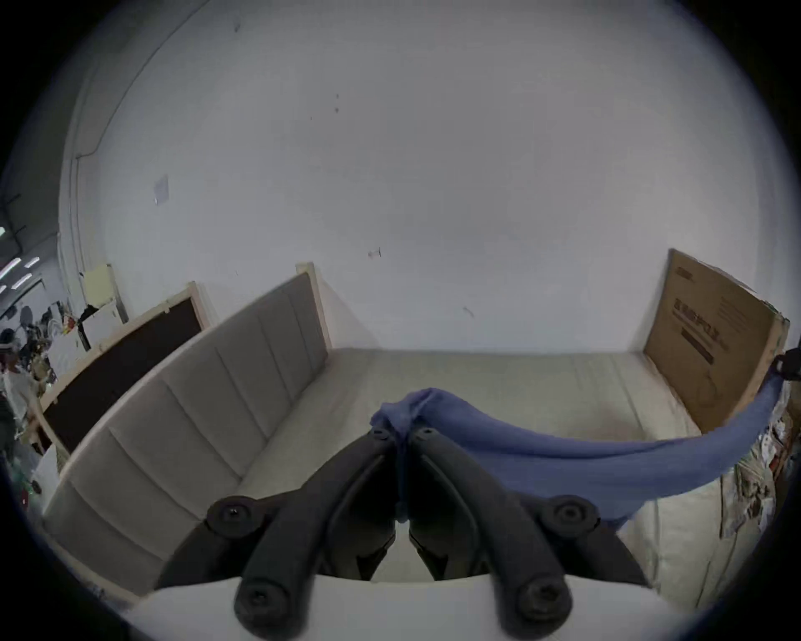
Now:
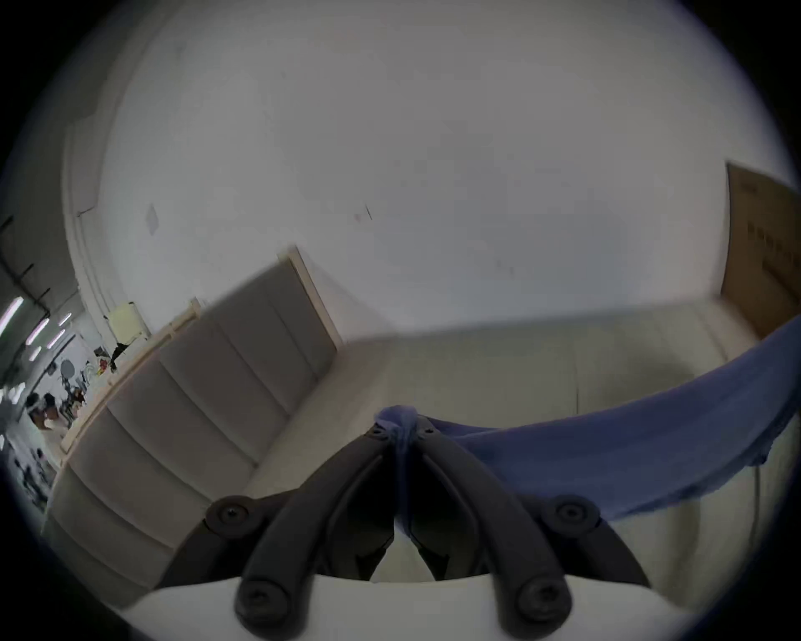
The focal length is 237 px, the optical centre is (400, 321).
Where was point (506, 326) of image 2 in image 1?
[462, 352]
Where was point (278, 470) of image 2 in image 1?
[289, 440]
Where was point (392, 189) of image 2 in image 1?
[402, 242]
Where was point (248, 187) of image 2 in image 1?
[281, 201]
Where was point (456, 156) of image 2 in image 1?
[452, 231]
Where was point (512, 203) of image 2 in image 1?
[482, 270]
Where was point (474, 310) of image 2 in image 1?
[441, 337]
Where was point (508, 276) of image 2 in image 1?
[469, 317]
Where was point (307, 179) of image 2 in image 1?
[337, 214]
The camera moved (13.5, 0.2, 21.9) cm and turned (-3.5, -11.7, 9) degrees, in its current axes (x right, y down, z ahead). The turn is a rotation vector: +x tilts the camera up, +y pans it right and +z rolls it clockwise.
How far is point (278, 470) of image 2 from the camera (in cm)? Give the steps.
Same point in image 1: (289, 440)
Lens distortion: too large to triangulate
Estimated depth ≈ 41.9 cm
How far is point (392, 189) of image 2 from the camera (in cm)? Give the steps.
Same point in image 1: (402, 242)
Lens distortion: too large to triangulate
Estimated depth ≈ 52.9 cm
